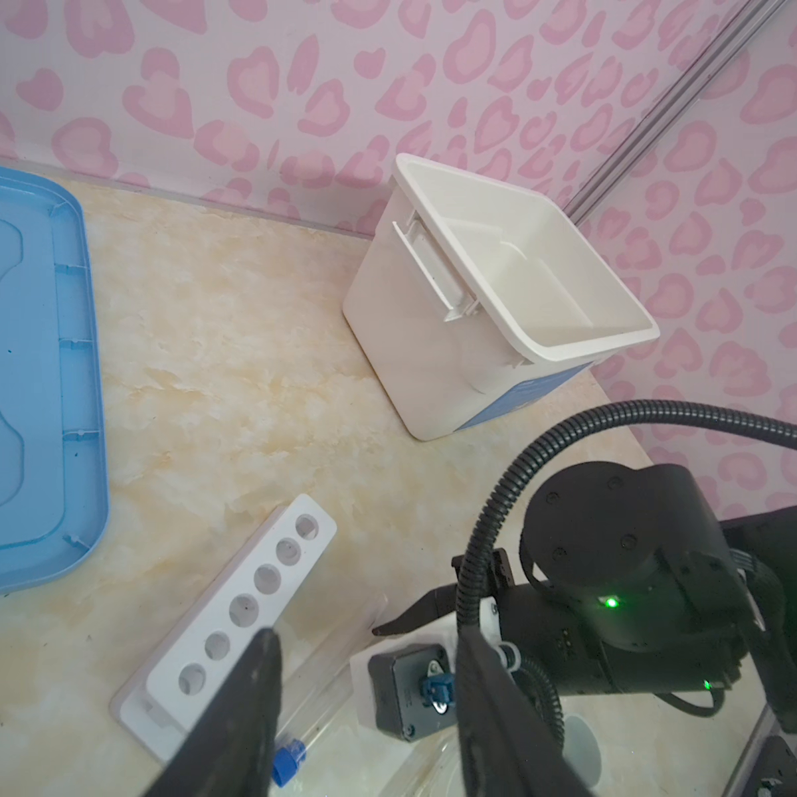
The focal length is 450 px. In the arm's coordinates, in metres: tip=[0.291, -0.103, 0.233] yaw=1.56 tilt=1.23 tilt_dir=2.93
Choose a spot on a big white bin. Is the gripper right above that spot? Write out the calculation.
Big white bin: pixel (485, 305)
Where the gripper would land: (159, 756)
Error right in the image ≈ 0.145 m
Error up in the image ≈ 0.260 m
Image right, in the arm's axes = (cos(yaw), sin(yaw)) = (cos(1.56), sin(1.56)) = (0.011, 1.000)
Image up, in the arm's axes = (-sin(yaw), cos(yaw)) = (-1.000, 0.011)
Move = error right × image right + error up × image up = 0.145 × (0.011, 1.000) + 0.260 × (-1.000, 0.011) = (-0.258, 0.148) m
Goal = tip + move = (0.291, -0.103) + (-0.258, 0.148) = (0.033, 0.045) m
Length of the move = √((-0.258)² + 0.148²) = 0.297 m
Lined up (within 0.02 m)? 0.297 ≥ 0.02, so no
